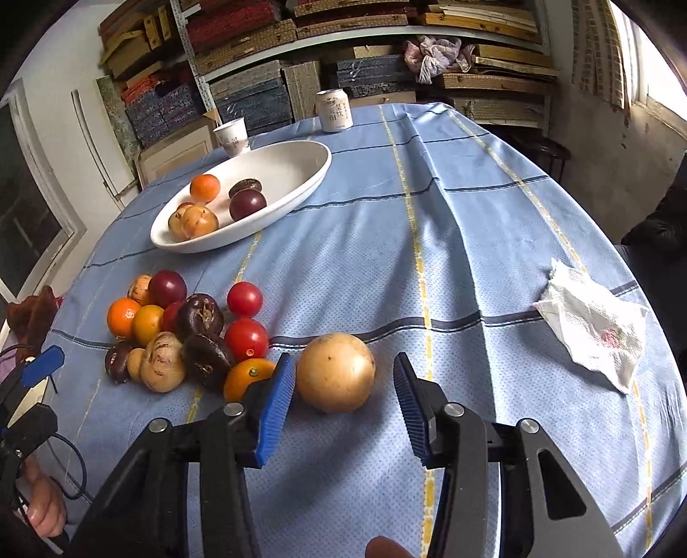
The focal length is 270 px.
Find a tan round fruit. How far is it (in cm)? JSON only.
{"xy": [335, 374], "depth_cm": 12.3}
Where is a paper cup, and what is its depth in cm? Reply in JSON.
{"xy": [232, 136], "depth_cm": 45.1}
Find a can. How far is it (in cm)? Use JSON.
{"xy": [332, 101], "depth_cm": 40.5}
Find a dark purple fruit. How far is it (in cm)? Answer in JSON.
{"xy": [247, 202], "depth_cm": 23.6}
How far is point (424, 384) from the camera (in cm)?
9.5
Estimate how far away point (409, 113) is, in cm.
45.5
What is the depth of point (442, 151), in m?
0.319
